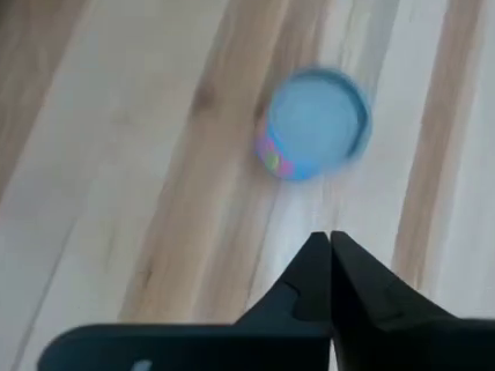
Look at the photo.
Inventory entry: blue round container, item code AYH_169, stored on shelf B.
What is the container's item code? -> AYH_169
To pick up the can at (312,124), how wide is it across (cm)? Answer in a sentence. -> Side to side, the width of the can at (312,124) is about 6.4 cm.
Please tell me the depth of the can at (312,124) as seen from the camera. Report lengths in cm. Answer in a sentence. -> From the lens, the can at (312,124) is about 22.5 cm away.
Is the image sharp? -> No, the image is blurry, especially around the blue object and the wood surface.
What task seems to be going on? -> The gripper seems to be moving near a small round blue object, perhaps to pick it up.
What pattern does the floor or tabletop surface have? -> It has wood-grain planks in alternating light and brown tones.
